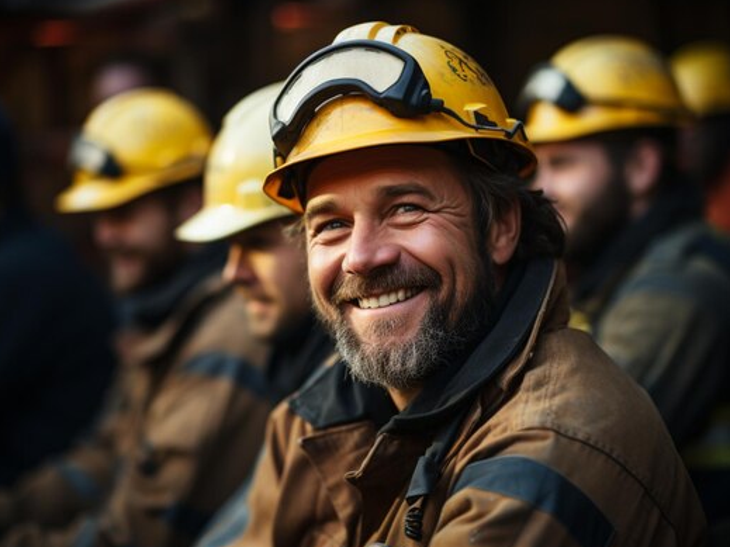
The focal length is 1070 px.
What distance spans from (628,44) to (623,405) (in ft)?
8.72

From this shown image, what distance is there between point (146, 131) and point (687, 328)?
2.56 m

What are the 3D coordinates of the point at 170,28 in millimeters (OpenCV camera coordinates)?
(-1386, -1748, 7642)

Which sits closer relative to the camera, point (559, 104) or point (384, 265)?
point (384, 265)

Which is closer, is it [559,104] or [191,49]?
[559,104]

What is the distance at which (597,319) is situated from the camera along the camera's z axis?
373 cm

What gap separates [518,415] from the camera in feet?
6.88

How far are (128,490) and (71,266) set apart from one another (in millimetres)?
1772

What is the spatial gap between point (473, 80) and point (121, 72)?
5.48 metres

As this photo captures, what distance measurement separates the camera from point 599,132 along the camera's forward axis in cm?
422

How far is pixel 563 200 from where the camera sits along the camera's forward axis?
4.21 meters

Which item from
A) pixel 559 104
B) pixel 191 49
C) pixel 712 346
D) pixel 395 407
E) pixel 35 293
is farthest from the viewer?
pixel 191 49

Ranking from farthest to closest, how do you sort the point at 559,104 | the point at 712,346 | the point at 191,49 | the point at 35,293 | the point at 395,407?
1. the point at 191,49
2. the point at 35,293
3. the point at 559,104
4. the point at 712,346
5. the point at 395,407

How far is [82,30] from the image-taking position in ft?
26.9

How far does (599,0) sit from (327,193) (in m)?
4.26

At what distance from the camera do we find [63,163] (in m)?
8.48

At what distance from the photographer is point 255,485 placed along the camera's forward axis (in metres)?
2.85

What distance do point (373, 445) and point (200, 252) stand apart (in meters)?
2.29

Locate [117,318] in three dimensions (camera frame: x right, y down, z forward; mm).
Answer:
(-1353, 246, 5844)

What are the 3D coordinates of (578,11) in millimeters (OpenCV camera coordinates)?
(1248, -1527, 6238)

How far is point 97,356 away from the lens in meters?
5.30

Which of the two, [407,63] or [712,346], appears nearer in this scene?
[407,63]

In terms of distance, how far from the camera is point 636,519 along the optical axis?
2.01 meters
